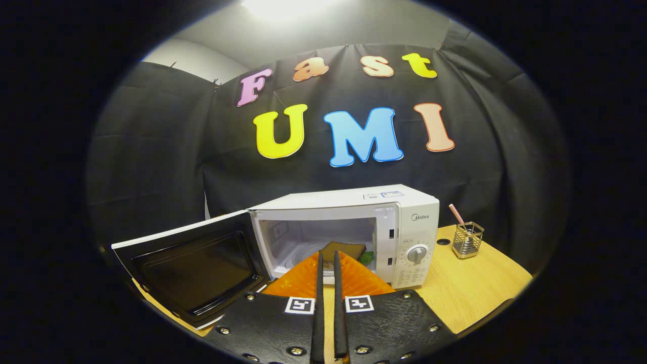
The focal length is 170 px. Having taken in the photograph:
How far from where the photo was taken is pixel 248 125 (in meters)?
0.794

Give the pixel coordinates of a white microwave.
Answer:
(354, 222)

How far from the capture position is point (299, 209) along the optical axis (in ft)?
0.956

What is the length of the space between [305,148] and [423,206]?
0.617 metres

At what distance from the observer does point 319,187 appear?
73.6 cm

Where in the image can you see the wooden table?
(470, 288)

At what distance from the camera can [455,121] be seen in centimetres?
55.2

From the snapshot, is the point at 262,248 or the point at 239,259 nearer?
the point at 239,259

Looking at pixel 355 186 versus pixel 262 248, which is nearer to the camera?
pixel 262 248

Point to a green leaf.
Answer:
(368, 257)

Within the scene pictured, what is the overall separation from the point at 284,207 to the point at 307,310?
26.4cm

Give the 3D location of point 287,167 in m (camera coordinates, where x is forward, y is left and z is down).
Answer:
(0.761, 0.194, -0.116)

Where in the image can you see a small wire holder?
(467, 240)

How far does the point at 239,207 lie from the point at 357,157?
2.278 feet

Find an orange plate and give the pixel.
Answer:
(303, 280)

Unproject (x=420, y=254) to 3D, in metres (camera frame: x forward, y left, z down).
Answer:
(0.239, -0.163, 0.133)

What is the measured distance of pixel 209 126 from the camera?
32.89 inches

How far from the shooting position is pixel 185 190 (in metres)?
0.721

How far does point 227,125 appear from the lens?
819 millimetres

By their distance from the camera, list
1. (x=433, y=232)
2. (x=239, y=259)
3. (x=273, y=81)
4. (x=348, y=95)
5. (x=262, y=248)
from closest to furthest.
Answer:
1. (x=433, y=232)
2. (x=239, y=259)
3. (x=262, y=248)
4. (x=348, y=95)
5. (x=273, y=81)

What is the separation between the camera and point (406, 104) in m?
0.622

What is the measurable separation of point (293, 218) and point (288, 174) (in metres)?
0.502
